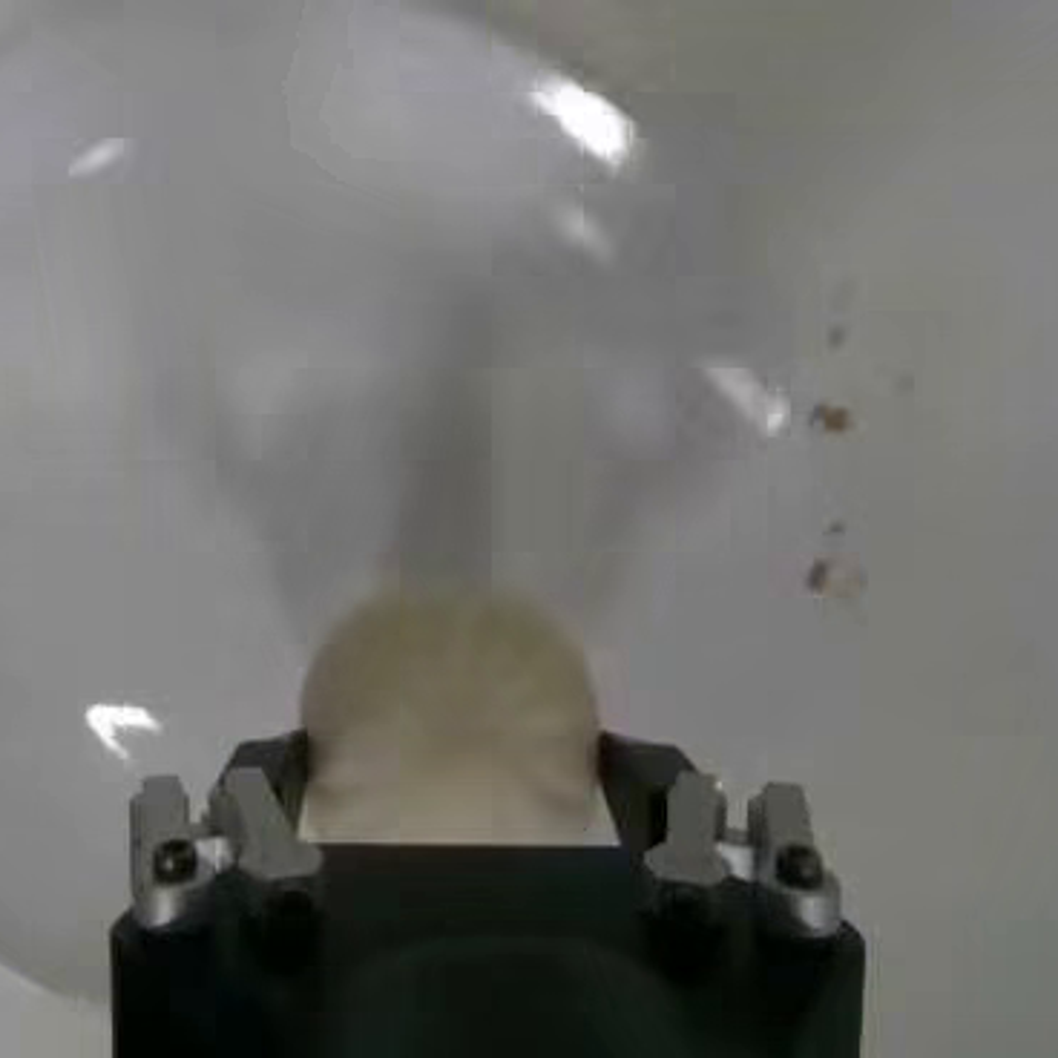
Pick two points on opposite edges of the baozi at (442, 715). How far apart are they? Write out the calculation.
True span ≈ 7.0 cm
Edge pixels: (303, 715), (596, 715)
Span in pixels = 596 − 303 = 293 px
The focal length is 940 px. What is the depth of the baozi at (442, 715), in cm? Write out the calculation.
Depth = focal length × true span / span in pixels = 940 × 7.0 / 293 = 22.5 cm
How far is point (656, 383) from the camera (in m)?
0.344
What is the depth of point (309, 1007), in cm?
12.8
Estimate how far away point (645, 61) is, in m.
0.342
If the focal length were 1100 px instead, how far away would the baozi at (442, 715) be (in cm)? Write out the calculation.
Depth = focal length × true span / span in pixels = 1100 × 7.0 / 293 = 26.3 cm
